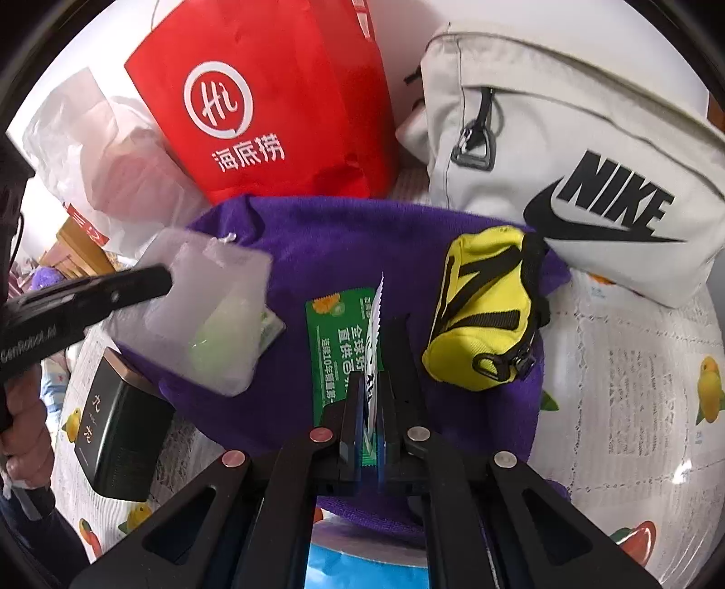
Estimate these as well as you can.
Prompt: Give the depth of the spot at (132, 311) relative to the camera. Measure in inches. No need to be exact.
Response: The spot at (132, 311) sits about 5 inches away.

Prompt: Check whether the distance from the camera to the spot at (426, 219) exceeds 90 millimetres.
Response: Yes

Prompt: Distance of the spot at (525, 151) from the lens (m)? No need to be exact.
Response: Somewhere near 0.14 metres.

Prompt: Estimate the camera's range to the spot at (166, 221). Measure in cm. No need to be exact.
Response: Around 28 centimetres.

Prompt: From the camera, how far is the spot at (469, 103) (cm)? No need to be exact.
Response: Depth: 15 centimetres.

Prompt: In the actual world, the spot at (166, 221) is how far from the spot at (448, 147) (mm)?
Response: 343 millimetres

